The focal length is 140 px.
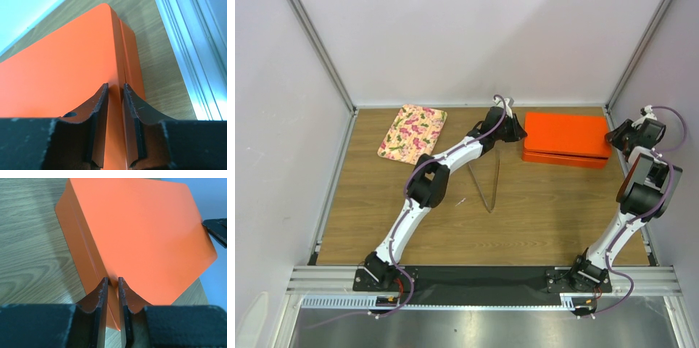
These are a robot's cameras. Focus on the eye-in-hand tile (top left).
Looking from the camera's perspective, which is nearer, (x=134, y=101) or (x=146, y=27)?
(x=134, y=101)

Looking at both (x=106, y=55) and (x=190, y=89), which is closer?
(x=106, y=55)

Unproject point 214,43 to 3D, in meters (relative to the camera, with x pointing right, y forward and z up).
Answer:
(0.122, 0.169, 0.052)

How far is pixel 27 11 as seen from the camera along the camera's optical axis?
0.334m

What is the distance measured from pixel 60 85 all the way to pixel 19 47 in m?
0.307

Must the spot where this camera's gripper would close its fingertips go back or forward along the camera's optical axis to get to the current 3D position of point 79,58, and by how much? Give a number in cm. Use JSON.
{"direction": "forward", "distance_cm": 2.9}

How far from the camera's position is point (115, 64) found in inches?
6.02

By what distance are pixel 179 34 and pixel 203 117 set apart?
11.2 cm

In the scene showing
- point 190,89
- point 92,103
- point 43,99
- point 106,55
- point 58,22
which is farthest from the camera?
point 58,22

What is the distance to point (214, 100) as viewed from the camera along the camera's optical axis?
0.166 meters

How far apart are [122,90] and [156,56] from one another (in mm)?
89

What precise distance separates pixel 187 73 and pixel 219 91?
0.134 ft

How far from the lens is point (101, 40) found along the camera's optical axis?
0.165 m

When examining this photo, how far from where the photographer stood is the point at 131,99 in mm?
115

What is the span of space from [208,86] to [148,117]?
13.2cm

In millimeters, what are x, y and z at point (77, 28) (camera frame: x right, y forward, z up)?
(-50, 184, 77)

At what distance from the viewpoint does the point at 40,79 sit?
211 millimetres

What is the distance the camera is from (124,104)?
14.2 cm

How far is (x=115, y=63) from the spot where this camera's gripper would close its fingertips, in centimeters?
4.2

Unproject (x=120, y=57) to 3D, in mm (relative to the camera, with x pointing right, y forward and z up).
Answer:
(6, 163, 33)

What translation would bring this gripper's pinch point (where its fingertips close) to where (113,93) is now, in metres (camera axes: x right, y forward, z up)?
(0.000, 0.000, 0.009)

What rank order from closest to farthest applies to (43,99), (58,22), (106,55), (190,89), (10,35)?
(106,55) → (190,89) → (43,99) → (58,22) → (10,35)

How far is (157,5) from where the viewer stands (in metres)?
0.202

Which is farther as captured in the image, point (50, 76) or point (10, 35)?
point (10, 35)

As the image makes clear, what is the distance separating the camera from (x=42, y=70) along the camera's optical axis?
0.689 ft

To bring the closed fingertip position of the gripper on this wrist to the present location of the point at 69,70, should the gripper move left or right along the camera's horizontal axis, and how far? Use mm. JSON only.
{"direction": "left", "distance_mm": 59}

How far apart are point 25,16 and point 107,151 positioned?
1.260 ft
